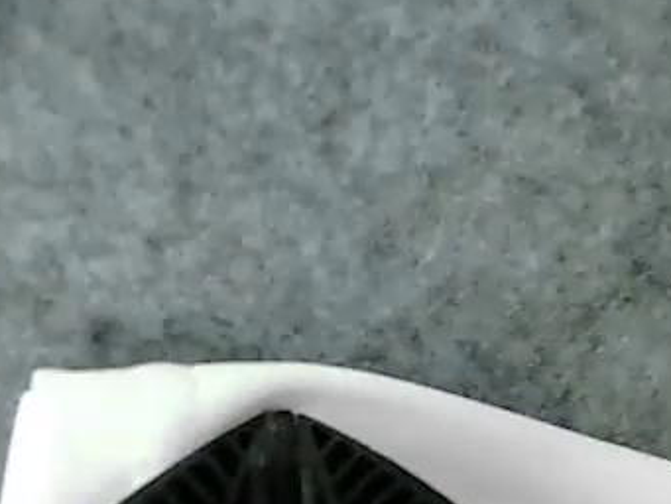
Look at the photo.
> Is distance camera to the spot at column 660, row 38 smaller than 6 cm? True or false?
False.
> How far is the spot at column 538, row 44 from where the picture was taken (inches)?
The spot at column 538, row 44 is at a depth of 5 in.
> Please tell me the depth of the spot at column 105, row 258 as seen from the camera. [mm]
Relative to the camera, the spot at column 105, row 258 sits at a depth of 128 mm.
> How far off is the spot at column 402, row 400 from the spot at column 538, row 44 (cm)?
From the spot at column 538, row 44 to the spot at column 402, row 400 it is 5 cm.
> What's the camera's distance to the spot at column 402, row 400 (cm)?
The spot at column 402, row 400 sits 13 cm from the camera.
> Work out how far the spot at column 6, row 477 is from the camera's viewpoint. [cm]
Measured from the camera, the spot at column 6, row 477 is 13 cm away.
